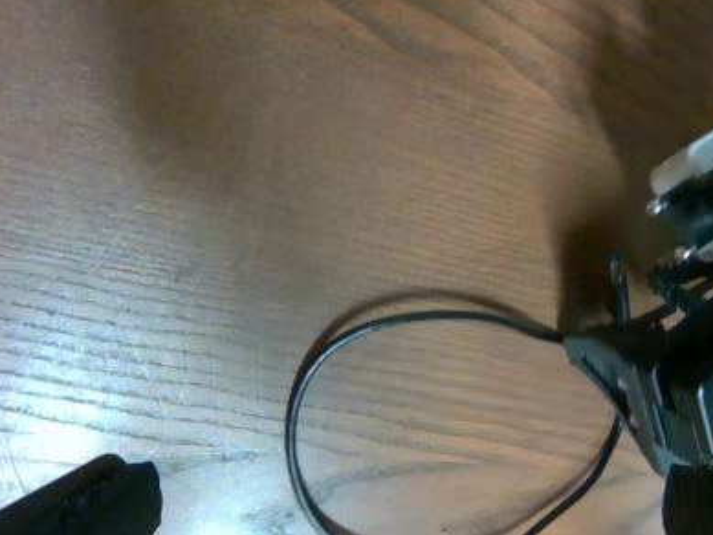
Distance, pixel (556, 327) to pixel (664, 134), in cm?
around 11.4 cm
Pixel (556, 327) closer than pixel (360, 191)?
no
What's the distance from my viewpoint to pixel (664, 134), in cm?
around 29.4 cm
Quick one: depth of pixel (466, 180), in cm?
around 26.9 cm
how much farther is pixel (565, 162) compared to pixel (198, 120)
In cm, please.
around 4.7 cm
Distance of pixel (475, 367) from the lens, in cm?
around 28.7 cm
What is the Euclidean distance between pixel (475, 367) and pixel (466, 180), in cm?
around 9.1 cm
